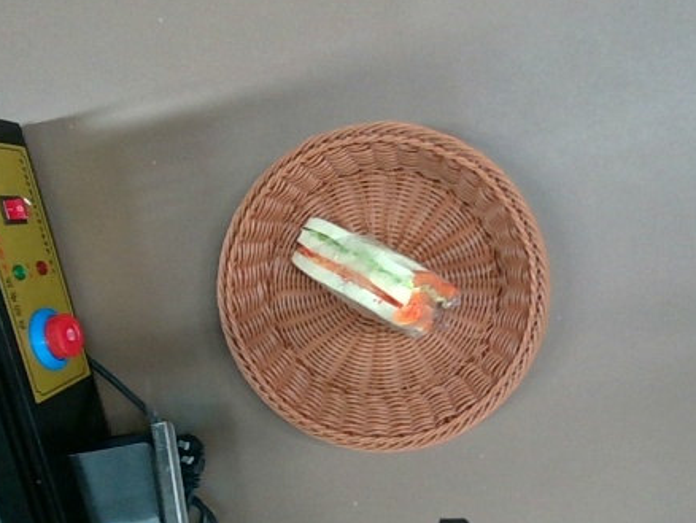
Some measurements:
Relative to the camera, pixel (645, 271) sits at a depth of 57.5 centimeters.
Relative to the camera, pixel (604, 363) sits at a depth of 58.7 centimeters.
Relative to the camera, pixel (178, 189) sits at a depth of 60.8 centimeters.
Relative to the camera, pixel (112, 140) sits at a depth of 61.0 centimeters.
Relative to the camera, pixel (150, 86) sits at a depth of 60.1 centimeters.
